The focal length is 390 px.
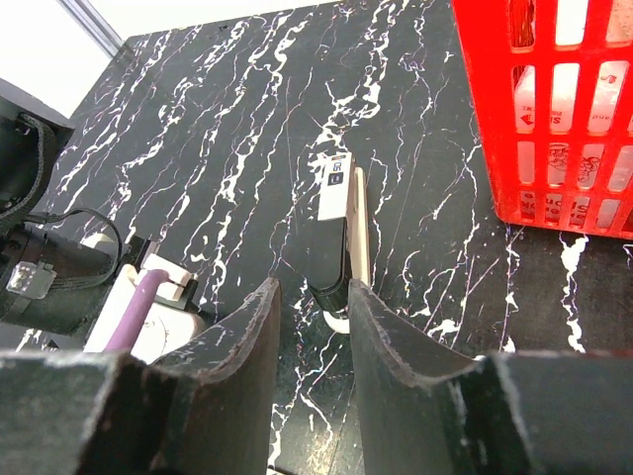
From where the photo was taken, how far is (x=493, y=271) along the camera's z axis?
0.281 metres

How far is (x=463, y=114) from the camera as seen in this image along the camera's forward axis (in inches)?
14.05

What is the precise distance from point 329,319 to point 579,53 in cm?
22.2

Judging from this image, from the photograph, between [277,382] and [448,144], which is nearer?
[277,382]

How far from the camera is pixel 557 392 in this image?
0.033 metres

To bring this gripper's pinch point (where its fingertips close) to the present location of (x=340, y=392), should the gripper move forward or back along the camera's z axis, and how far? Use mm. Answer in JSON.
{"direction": "forward", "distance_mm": 128}

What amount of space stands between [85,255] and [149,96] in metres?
0.424

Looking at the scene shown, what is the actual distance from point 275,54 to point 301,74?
0.233 feet

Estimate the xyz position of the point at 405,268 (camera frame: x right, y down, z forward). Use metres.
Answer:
(0.067, 0.021, 0.305)

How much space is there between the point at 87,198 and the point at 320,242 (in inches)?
15.29

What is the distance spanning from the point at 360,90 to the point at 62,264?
1.079 feet

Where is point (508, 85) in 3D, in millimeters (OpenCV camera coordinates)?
(82, -68, 167)

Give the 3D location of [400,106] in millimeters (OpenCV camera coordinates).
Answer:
(80, -136, 389)

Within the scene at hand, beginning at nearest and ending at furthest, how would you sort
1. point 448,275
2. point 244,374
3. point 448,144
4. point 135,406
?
point 135,406 → point 244,374 → point 448,275 → point 448,144

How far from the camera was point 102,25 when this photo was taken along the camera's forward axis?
0.688 meters

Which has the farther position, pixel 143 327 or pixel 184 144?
pixel 184 144

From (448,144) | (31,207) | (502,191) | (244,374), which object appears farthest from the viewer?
(448,144)

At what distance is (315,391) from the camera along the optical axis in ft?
0.932

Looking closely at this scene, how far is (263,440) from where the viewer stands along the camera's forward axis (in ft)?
0.313

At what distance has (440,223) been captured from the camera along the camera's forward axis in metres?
0.314

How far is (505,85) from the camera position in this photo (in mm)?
168

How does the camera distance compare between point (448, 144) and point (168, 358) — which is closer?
point (168, 358)

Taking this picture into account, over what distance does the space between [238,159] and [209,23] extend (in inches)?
13.23

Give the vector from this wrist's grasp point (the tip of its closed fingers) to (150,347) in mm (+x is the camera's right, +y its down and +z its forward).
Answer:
(-77, 30, 29)

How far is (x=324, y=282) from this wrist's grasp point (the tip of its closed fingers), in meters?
0.107

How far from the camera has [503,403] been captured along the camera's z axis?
35mm

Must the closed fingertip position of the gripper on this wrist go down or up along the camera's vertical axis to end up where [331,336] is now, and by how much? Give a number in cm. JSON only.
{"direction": "down", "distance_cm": 5.4}
